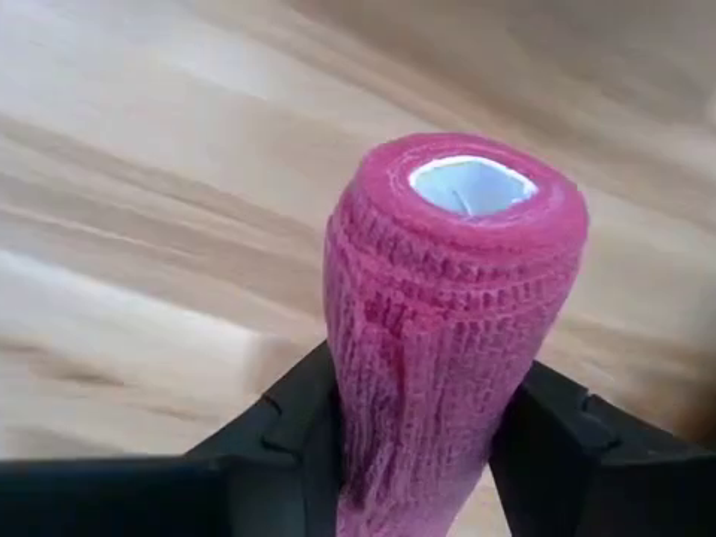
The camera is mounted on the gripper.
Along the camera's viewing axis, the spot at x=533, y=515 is 72 mm out.
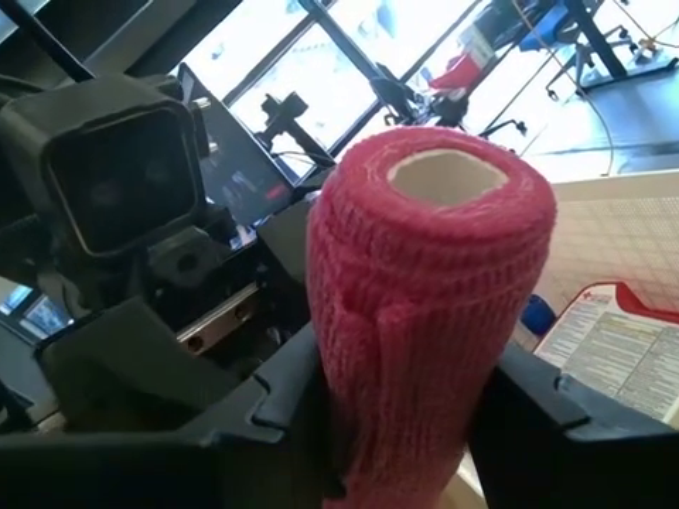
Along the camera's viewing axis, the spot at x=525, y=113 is 3697 mm out.
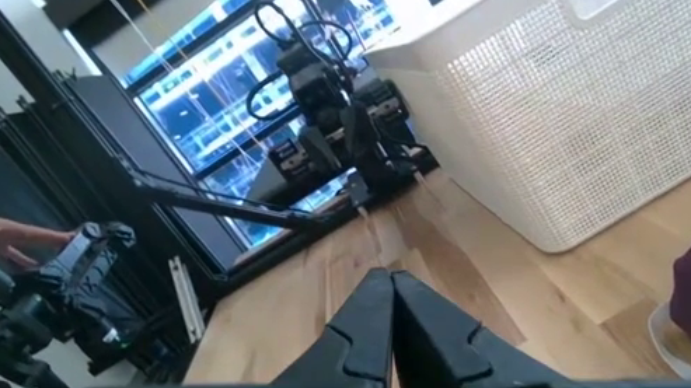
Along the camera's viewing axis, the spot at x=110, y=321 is 879 mm out.
